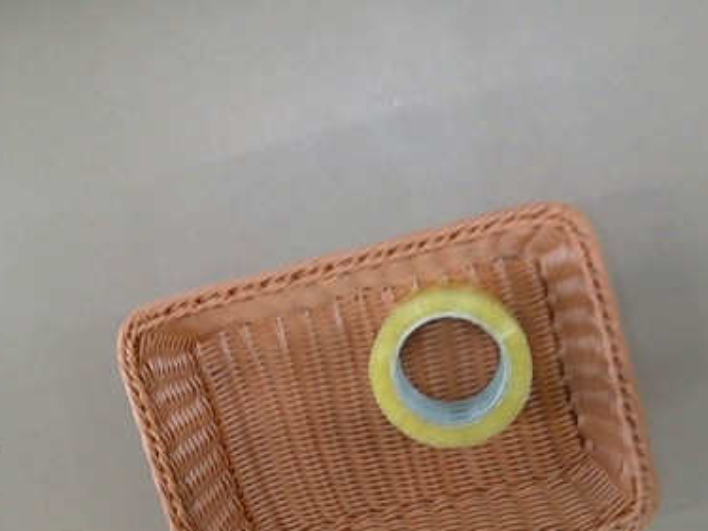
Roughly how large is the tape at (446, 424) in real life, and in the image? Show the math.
True size: about 11.0 cm
Edge pixels: (370, 366), (531, 366)
Size in the image = 531 - 370 = 161 px
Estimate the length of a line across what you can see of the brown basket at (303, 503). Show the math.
True size: about 34.2 cm
Edge pixels: (156, 479), (628, 359)
Size in the image = sqrt((628 - 156)^2 + (479 - 359)^2) = 487 px
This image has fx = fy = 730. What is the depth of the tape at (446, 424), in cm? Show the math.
Distance from the camera = focal length * true size / size in the image = 730 * 11.0 / 161 = 49.9 cm
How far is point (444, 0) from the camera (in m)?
0.535
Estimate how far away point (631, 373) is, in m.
0.502
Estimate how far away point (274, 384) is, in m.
0.574
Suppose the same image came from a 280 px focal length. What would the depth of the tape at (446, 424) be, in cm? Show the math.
Distance from the camera = focal length * true size / size in the image = 280 * 11.0 / 161 = 19.1 cm
